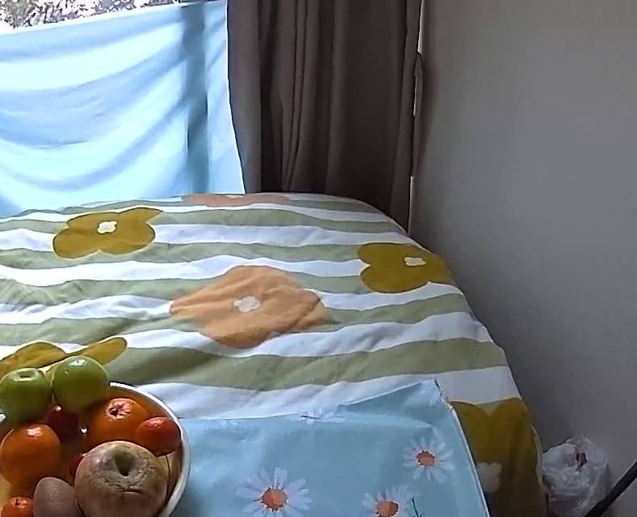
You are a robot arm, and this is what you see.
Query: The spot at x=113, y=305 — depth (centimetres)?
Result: The spot at x=113, y=305 sits about 92.4 centimetres away.
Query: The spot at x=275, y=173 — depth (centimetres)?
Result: The spot at x=275, y=173 sits about 162.8 centimetres away.
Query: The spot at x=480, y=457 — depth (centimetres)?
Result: The spot at x=480, y=457 sits about 67.1 centimetres away.
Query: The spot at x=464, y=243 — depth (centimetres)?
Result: The spot at x=464, y=243 sits about 130.4 centimetres away.
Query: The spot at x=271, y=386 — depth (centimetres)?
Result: The spot at x=271, y=386 sits about 77.7 centimetres away.
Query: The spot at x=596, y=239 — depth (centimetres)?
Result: The spot at x=596, y=239 sits about 83.0 centimetres away.
